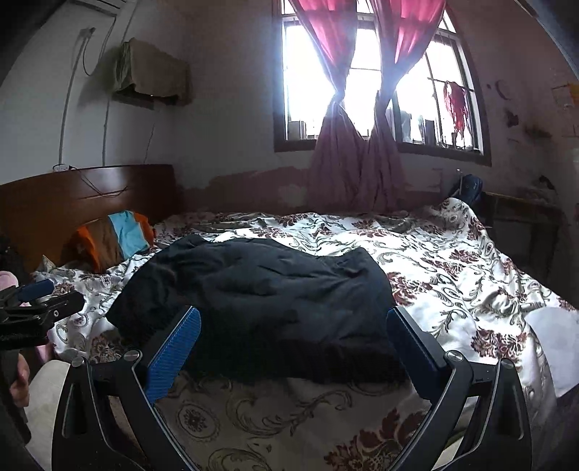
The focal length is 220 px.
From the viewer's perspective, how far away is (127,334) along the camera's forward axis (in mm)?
279

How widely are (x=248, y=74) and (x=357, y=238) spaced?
1.569 meters

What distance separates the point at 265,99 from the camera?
140.9 centimetres

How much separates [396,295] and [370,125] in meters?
1.376

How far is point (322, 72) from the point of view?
4.153 feet

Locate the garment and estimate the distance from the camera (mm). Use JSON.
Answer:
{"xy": [261, 290], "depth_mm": 334}

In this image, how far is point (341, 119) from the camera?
4.330 feet

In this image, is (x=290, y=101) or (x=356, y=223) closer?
(x=356, y=223)

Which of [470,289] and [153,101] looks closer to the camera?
[470,289]

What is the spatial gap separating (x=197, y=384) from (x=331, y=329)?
0.223 meters

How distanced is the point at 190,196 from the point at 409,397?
76.00 inches

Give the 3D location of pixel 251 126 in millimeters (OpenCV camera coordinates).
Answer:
(-321, -891, 1488)

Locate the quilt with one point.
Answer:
(452, 275)

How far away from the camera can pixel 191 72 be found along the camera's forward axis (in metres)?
1.378

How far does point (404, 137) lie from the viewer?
133.9cm

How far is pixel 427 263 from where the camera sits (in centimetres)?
58.1

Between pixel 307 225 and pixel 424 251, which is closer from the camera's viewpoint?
pixel 424 251

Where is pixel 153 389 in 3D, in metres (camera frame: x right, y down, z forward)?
(-0.051, 0.053, 0.055)

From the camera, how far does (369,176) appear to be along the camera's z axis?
1.378 m
